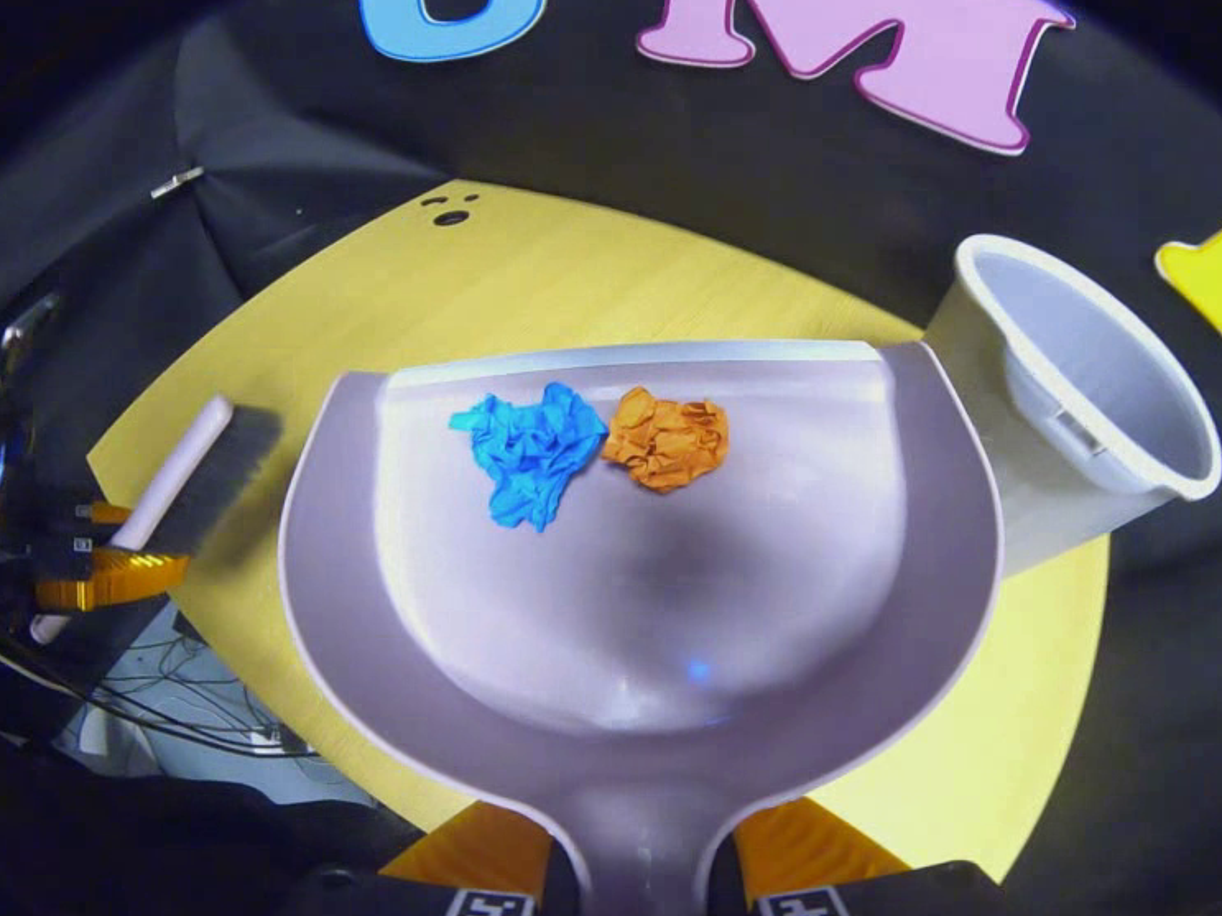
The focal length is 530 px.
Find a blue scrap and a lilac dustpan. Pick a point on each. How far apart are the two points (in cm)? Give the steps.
Blue scrap: pixel (532, 439), depth ≈ 15.8 cm
Lilac dustpan: pixel (634, 670), depth ≈ 14.0 cm
Difference across the image ≈ 8.2 cm
Depth difference = 15.8 − 14.0 = 1.8 cm
Total distance = √(difference across the image² + depth difference²) = √(8.2² + 1.8²) = 8.4 cm
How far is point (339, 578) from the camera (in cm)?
13.2
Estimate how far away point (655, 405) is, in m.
0.159
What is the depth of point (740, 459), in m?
0.156
